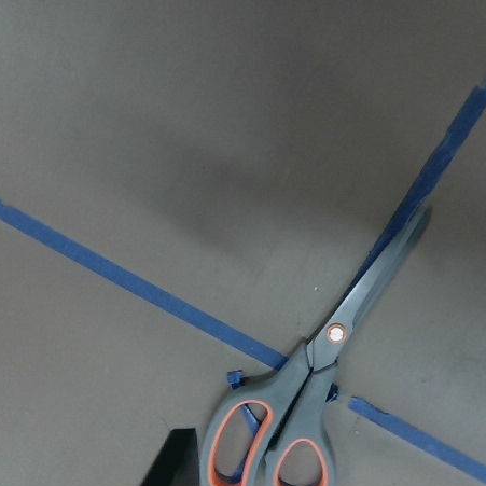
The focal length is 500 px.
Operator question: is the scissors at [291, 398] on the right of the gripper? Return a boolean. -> False
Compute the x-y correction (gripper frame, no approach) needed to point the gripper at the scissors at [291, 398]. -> Go 2 cm to the left and 3 cm down.
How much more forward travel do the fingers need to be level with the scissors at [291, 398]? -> The scissors at [291, 398]: 10 cm.
